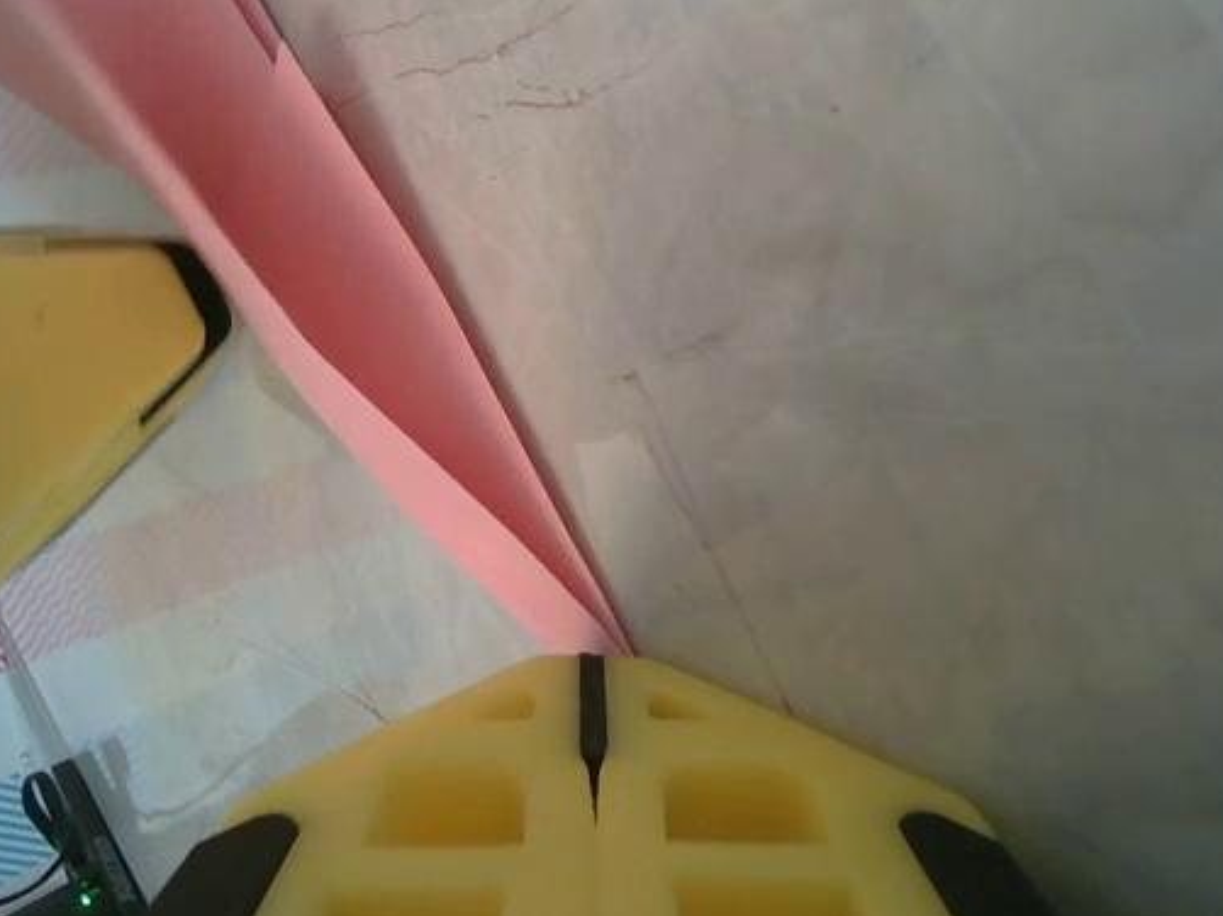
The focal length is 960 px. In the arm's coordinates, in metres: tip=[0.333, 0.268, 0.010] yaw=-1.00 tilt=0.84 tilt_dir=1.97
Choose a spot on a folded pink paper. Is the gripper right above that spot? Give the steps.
Folded pink paper: at (305, 222)
Spot straight below the gripper: (625, 693)
Gap right in the image ≈ -0.051 m
Gap up in the image ≈ 0.041 m
Image right, in the arm's axes = (cos(yaw), sin(yaw)) = (cos(-1.00), sin(-1.00)) = (0.540, -0.841)
Image up, in the arm's axes = (-sin(yaw), cos(yaw)) = (0.841, 0.540)
Move = gap right * image right + gap up * image up = -0.051 * (0.540, -0.841) + 0.041 * (0.841, 0.540) = (0.007, 0.065) m
New position = tip + move = (0.333, 0.268) + (0.007, 0.065) = (0.340, 0.333) m
Distance to move = sqrt(0.007^2 + 0.065^2) = 0.065 m
Lined up (within 0.02 m)? 0.065 >= 0.02, so no
